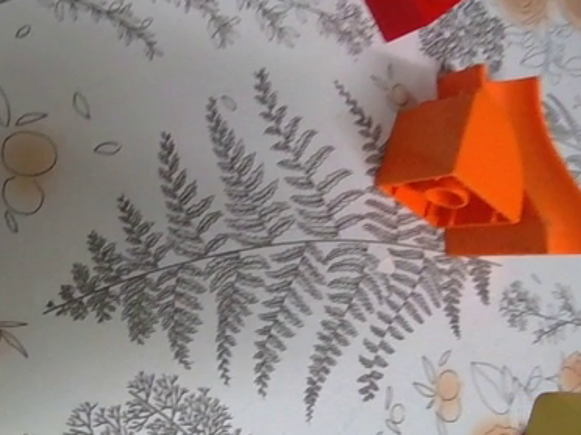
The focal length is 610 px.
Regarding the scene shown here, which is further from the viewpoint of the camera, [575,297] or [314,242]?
[575,297]

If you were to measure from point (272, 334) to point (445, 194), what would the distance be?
0.07 meters

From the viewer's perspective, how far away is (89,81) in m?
0.15

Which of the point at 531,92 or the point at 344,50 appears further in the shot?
the point at 531,92

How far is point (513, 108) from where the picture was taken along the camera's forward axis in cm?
22.4

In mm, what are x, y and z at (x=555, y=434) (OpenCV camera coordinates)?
(38, 31, 93)

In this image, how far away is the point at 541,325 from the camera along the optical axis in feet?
0.81

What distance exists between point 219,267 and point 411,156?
71mm

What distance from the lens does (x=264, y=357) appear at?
0.17 m

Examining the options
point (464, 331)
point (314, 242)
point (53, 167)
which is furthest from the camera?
point (464, 331)

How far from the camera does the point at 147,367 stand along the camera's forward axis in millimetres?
152

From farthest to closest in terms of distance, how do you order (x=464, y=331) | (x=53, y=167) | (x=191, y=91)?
1. (x=464, y=331)
2. (x=191, y=91)
3. (x=53, y=167)

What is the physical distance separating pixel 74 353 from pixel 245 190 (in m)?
0.06

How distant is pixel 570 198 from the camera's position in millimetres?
210

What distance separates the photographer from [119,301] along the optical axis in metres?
0.15

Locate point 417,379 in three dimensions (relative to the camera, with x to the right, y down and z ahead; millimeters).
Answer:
(41, 53, 207)

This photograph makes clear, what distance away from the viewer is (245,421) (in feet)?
0.55

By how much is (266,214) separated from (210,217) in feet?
0.06

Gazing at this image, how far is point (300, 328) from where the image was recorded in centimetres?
18.1

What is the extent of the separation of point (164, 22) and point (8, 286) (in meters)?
0.08

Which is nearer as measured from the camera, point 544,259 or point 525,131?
point 525,131

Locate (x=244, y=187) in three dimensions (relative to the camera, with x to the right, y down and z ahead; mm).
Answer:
(-13, -8, 172)

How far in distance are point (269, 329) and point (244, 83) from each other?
71 mm
